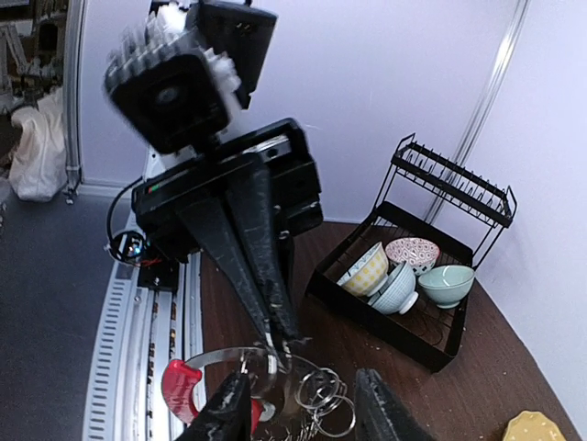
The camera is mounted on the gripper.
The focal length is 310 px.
- Which has the larger distance to the camera, point (136, 323) or point (174, 289)?
- Point (174, 289)
- I'm checking: point (126, 126) further than 100 cm from the camera? (Y/N)
- N
- how far point (248, 390) from point (174, 289)
- 43.5 cm
- What's the range from the camera to point (216, 244)?
- 13.0 cm
